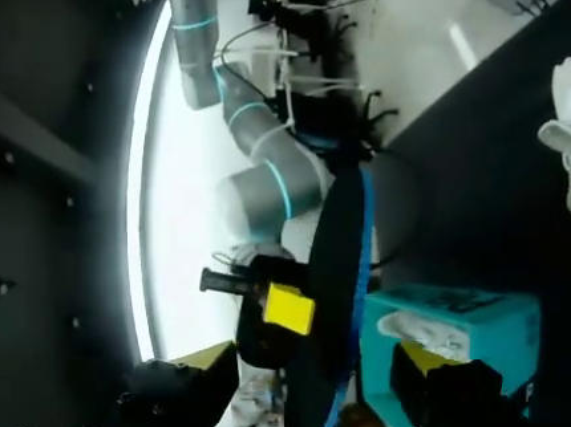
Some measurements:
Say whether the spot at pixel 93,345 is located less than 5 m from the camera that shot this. Yes.
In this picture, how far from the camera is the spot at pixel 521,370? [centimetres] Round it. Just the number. 23
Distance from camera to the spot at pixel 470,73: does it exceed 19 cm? Yes.
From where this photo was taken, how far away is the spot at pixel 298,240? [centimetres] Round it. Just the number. 312
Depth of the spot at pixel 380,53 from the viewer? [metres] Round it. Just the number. 2.13
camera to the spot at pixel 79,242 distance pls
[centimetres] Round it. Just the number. 249
